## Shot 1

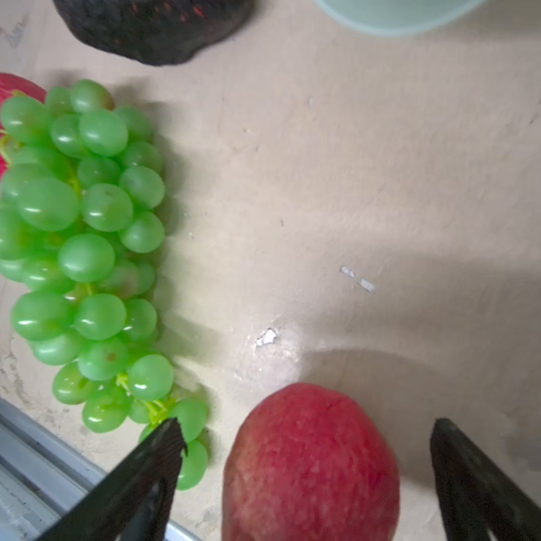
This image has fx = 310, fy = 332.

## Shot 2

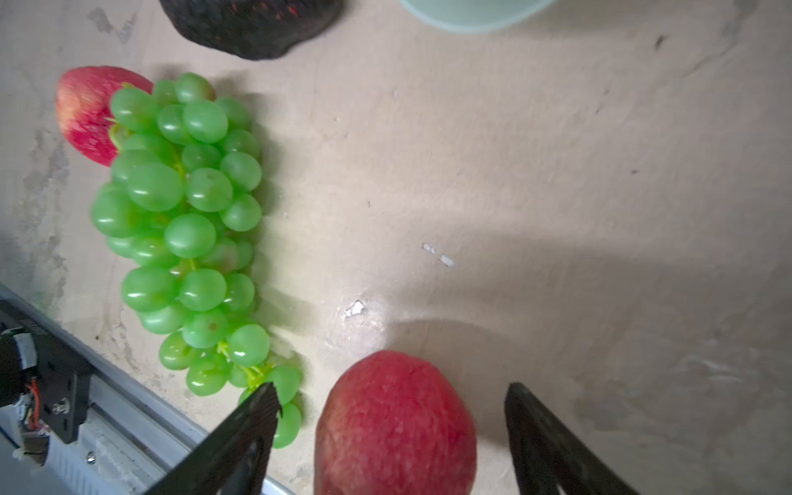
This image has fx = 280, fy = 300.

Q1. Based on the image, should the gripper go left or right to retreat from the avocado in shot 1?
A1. right

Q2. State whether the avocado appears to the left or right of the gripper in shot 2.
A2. left

